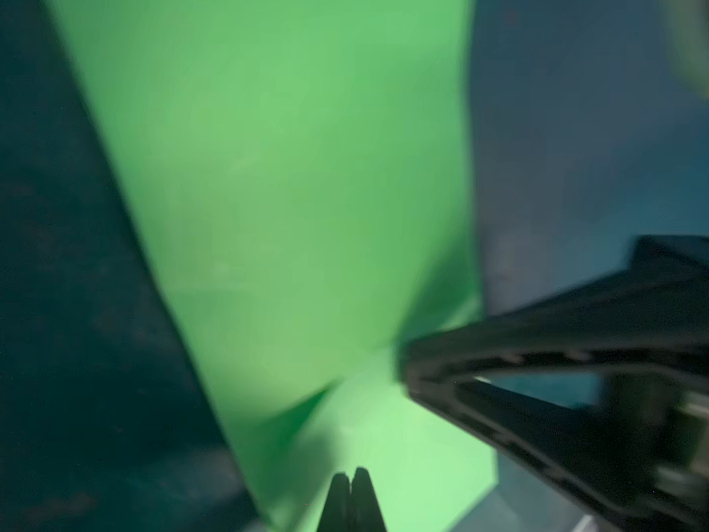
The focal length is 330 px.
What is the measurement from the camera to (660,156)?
19.9 cm

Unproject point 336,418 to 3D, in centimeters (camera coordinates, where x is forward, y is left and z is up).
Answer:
(10.0, 0.6, -4.4)

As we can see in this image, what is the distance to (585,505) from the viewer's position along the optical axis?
0.093 meters

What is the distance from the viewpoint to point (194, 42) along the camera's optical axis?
6.3cm

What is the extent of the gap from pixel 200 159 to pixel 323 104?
2.9 centimetres

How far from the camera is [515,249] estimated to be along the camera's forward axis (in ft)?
0.446

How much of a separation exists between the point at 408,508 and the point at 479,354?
73mm

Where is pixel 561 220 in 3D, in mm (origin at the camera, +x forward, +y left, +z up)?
(151, -93, 19)

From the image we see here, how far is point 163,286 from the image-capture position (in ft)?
0.228

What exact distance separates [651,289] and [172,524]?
0.135 m

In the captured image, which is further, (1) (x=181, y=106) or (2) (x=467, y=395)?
(2) (x=467, y=395)

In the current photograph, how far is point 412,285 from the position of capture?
0.108 m

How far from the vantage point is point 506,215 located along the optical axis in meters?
0.129

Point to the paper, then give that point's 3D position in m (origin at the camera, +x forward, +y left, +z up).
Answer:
(292, 172), at (0.077, 0.014, 0.020)

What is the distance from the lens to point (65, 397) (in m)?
0.063

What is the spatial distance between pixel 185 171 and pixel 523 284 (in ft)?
0.436

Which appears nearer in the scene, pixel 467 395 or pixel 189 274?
pixel 189 274
